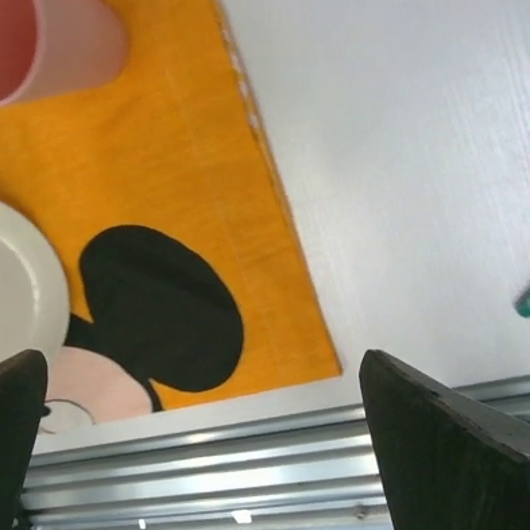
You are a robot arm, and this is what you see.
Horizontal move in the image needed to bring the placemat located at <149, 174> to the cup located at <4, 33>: left.
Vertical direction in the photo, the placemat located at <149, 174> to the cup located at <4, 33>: up.
